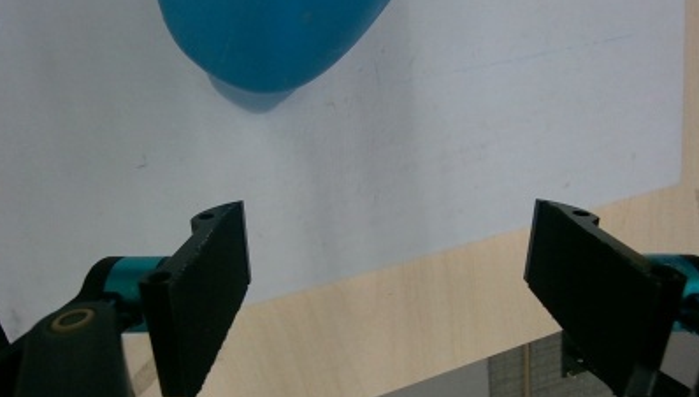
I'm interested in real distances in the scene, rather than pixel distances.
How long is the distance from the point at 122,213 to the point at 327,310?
143 mm

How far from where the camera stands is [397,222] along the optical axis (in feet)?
0.870

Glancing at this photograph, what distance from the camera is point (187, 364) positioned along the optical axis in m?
0.067

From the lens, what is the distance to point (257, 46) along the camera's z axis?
3.05 inches

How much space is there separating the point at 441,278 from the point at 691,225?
9.34 inches

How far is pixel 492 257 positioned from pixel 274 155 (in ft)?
0.583

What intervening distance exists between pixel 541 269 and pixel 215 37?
93 millimetres

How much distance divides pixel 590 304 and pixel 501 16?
23.7 centimetres

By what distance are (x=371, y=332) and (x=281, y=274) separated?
0.080 meters

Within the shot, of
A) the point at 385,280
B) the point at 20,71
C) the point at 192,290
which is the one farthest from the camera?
the point at 385,280

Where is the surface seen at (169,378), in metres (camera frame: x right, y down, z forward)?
(-0.032, 0.032, 0.067)

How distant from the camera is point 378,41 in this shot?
241 millimetres

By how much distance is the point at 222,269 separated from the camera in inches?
3.34

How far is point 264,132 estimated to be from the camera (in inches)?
9.21

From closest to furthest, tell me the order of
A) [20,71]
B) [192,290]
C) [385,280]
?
[192,290]
[20,71]
[385,280]

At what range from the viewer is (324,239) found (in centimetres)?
25.4

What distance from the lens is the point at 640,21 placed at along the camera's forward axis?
0.931 ft

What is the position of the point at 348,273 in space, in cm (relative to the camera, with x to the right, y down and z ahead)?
(-0.1, 5.1, 26.3)

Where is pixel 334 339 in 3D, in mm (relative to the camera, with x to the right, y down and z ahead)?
(-11, 100, 269)

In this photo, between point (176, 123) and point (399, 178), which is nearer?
point (176, 123)

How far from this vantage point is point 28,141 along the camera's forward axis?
205mm

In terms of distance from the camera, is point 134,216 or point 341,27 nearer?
point 341,27

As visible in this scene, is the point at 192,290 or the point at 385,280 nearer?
the point at 192,290
